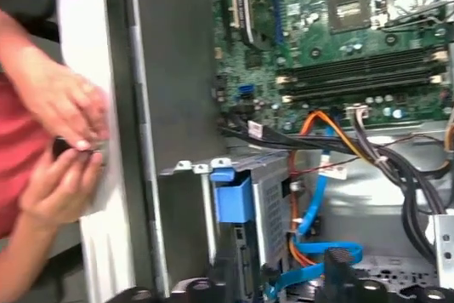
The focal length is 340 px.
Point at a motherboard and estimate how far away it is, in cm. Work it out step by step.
Location: (332, 22)
Edges: (215, 30), (449, 15)
Size in the image = sqrt((449 - 215)^2 + (30 - 15)^2) = 234 px
Real size ≈ 24.8 cm
Depth = focal length * real size / size in the image = 340 * 24.8 / 234 = 36.0 cm
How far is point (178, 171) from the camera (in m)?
0.274
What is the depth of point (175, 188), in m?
0.316
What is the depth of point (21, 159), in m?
0.646
